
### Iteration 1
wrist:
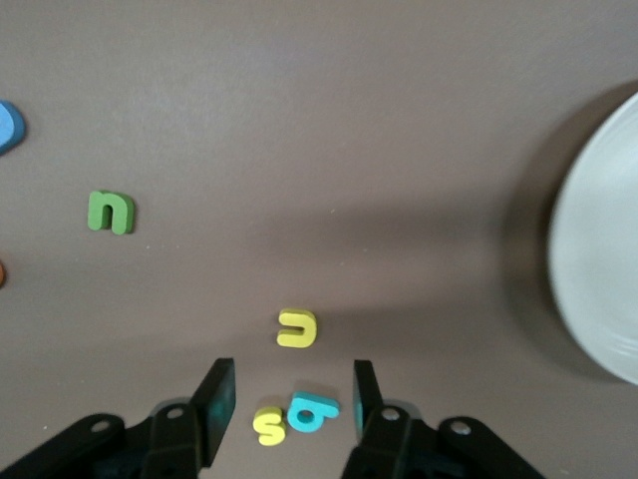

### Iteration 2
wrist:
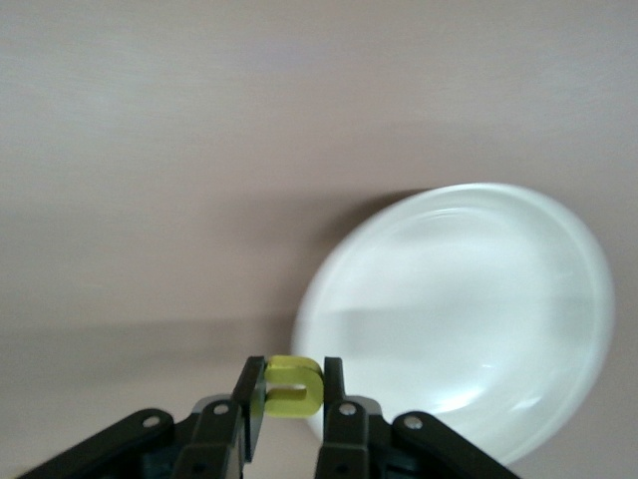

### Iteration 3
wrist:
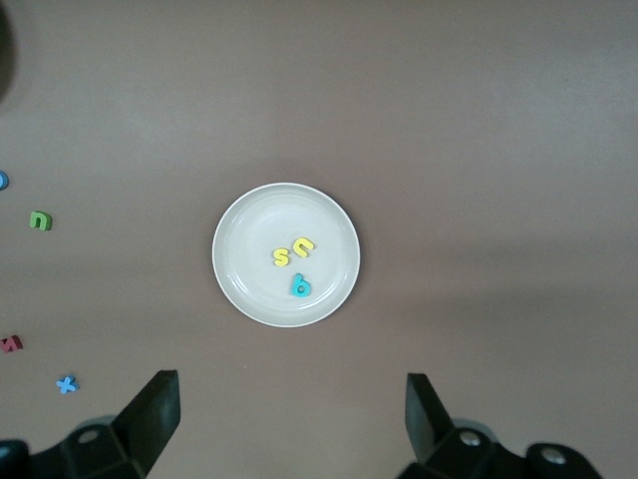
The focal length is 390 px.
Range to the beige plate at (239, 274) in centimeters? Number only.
54.1
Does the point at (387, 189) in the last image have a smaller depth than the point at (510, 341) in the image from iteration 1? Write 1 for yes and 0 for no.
0
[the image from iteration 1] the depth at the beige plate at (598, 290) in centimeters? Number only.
24.0
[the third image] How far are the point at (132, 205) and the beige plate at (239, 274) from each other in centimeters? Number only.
18.0
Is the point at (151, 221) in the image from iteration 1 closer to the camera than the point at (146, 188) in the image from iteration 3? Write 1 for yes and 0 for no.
1
